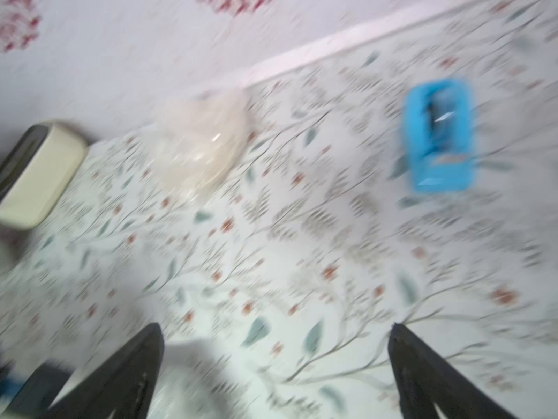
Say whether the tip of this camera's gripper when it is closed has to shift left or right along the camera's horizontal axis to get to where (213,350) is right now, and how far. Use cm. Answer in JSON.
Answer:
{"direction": "left", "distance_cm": 7.1}

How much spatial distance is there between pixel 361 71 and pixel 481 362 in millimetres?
323

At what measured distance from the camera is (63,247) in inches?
16.35

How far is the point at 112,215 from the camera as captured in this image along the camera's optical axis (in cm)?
40.1

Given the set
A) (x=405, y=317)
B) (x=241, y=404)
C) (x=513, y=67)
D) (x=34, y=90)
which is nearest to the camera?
(x=405, y=317)

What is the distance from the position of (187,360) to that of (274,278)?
0.426 feet

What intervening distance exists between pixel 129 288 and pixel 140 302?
3.1 centimetres

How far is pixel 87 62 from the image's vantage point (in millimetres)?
392

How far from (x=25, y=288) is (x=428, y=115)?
0.658 metres

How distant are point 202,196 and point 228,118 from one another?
111 millimetres

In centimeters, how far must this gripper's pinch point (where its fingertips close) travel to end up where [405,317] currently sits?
16.4

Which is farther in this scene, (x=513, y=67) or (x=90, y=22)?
(x=90, y=22)

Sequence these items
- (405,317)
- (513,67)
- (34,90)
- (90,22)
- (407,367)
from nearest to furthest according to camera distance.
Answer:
(407,367), (405,317), (513,67), (90,22), (34,90)

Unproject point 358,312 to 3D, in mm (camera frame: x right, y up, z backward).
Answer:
(75, -90, -223)

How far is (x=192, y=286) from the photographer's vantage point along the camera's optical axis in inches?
11.64

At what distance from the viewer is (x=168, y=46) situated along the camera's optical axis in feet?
1.230

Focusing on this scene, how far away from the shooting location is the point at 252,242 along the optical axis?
288 mm

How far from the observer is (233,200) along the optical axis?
321mm

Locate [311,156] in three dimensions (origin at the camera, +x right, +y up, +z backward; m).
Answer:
(0.043, 0.064, -0.303)

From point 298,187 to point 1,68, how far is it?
0.553m

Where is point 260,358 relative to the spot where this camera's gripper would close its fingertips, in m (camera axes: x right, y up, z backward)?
(-0.018, -0.091, -0.142)

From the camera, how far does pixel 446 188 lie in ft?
0.746

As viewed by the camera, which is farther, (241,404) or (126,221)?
(126,221)

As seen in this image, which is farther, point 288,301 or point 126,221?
point 126,221

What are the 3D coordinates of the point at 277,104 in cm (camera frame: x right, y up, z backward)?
(-0.3, 15.1, -35.9)

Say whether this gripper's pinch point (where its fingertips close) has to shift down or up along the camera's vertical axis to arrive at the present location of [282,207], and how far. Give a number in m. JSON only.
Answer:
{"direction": "up", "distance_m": 0.051}

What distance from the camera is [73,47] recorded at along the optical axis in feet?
1.212
